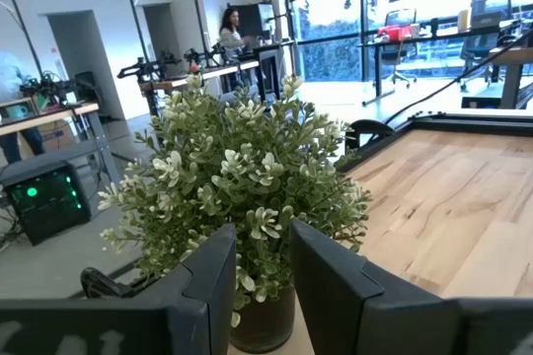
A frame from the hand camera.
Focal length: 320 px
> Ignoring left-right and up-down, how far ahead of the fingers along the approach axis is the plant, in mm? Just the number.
72
